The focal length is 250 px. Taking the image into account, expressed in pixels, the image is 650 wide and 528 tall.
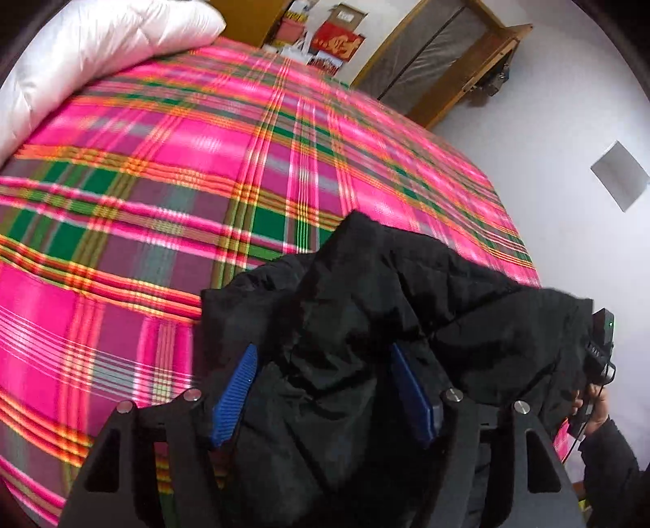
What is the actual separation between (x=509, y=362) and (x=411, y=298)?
66 mm

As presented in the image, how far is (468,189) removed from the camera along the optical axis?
0.735 meters

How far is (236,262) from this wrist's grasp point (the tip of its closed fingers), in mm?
120

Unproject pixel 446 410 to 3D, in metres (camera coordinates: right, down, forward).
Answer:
(0.039, 0.041, 0.063)

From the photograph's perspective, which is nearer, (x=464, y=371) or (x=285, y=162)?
(x=464, y=371)

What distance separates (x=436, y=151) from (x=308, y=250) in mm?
844

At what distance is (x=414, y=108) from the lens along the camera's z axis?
224.3 centimetres

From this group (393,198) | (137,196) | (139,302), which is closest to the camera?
(139,302)

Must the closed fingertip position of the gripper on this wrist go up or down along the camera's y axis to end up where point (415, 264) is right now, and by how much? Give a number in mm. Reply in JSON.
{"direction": "up", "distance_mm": 42}

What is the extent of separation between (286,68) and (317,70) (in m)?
0.220

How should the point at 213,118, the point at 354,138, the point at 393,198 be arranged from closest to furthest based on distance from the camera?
the point at 213,118
the point at 393,198
the point at 354,138

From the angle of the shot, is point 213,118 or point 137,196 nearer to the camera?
point 137,196

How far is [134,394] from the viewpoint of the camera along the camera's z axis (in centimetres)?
12.4

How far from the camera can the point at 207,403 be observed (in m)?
0.066

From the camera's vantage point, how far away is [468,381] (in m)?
0.104

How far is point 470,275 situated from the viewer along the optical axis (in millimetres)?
119

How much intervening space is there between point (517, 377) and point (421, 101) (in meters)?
3.081

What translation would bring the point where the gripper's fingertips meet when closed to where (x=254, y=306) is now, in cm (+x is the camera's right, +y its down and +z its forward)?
(-3.6, -2.0, 0.5)

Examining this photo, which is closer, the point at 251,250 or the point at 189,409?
the point at 189,409

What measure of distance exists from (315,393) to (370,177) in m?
0.391

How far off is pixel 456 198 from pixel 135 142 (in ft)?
2.460

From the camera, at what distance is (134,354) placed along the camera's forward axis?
13.7 cm

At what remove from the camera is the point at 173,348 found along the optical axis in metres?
0.155

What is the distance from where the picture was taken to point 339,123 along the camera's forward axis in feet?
1.600

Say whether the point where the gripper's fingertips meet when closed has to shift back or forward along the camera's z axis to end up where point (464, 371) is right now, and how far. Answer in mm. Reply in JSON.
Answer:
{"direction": "back", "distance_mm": 25}

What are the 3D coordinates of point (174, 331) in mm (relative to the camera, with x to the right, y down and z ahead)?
(-109, 39, 161)

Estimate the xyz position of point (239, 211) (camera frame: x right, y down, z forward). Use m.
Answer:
(-0.082, -0.069, 0.237)
